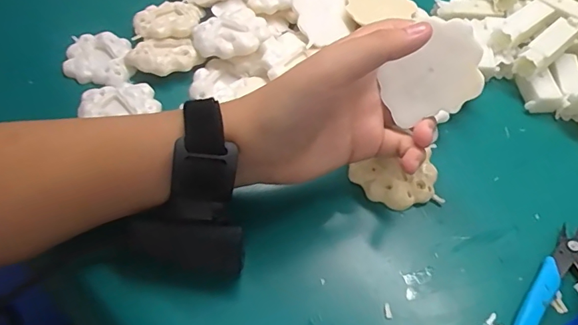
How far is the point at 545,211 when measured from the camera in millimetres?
330

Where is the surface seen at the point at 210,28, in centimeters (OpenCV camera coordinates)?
(-6.6, -11.3, 39.0)

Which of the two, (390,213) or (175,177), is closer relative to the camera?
(175,177)

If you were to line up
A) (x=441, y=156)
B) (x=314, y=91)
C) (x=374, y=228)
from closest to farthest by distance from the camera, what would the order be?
(x=314, y=91)
(x=374, y=228)
(x=441, y=156)

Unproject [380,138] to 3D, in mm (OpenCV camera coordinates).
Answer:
(60, -16, 303)

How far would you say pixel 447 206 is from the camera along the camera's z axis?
331mm

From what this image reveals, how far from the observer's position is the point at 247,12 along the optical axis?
39.8cm

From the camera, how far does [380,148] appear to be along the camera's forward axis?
0.990 ft

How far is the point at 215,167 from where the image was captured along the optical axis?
260 millimetres

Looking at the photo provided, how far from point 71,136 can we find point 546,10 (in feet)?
1.28

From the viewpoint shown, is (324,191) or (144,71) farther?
(144,71)

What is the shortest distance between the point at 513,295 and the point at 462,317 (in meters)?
0.04

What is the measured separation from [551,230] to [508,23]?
0.581ft

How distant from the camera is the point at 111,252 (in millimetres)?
283

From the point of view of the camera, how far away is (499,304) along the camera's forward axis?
29.1 centimetres

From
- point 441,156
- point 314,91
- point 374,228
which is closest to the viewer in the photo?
point 314,91

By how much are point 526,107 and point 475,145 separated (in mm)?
60

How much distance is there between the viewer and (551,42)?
0.38 metres

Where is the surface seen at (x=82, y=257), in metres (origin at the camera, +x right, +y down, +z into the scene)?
(-0.129, 0.059, 0.285)

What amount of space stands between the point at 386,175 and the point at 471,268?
8.2 cm

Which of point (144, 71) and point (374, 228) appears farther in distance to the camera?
point (144, 71)

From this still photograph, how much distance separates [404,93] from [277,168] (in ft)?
0.31

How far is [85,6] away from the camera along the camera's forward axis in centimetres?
53.6
